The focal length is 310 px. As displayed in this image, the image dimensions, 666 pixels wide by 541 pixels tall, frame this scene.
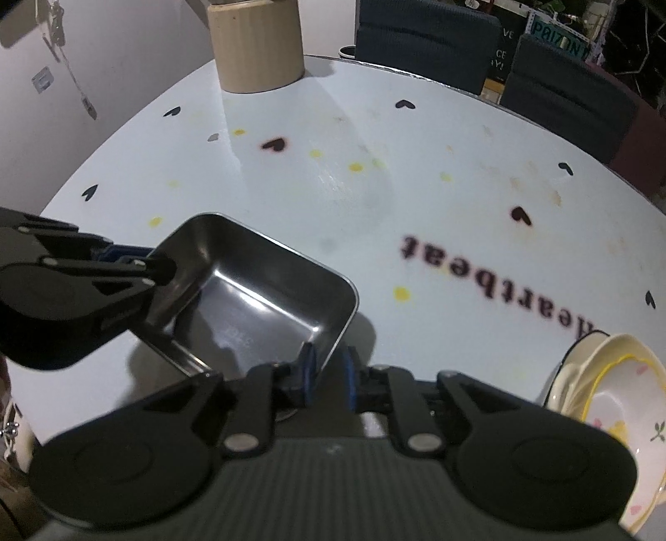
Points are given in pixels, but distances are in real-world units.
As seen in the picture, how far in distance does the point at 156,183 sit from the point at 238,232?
0.628 ft

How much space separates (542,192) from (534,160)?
6.3cm

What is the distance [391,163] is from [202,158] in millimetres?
203

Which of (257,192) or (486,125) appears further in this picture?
(486,125)

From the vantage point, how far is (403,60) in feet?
2.101

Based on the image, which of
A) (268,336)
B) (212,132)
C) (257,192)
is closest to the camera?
(268,336)

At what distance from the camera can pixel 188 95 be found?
38.1 cm

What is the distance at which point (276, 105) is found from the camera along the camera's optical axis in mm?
347

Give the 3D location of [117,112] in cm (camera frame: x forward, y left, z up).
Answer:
(67.3, 67.6, 53.2)

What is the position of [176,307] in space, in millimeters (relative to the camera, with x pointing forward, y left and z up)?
(190, 107, -16)

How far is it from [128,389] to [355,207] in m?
0.239

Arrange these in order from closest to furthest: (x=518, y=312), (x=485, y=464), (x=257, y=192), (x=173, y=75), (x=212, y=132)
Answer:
(x=485, y=464)
(x=518, y=312)
(x=257, y=192)
(x=212, y=132)
(x=173, y=75)

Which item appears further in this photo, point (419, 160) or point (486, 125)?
point (486, 125)

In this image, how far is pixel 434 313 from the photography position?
21.7cm

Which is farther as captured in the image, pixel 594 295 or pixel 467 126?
pixel 467 126

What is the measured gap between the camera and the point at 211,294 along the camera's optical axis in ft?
0.655

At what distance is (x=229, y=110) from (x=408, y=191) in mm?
264

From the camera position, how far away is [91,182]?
0.966ft

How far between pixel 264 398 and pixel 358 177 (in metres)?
0.250

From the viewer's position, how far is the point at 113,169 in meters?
0.303

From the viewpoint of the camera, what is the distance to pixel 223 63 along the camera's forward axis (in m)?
0.311

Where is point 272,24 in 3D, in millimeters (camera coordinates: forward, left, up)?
(288, 80, 333)

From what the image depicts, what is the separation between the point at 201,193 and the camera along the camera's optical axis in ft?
0.899
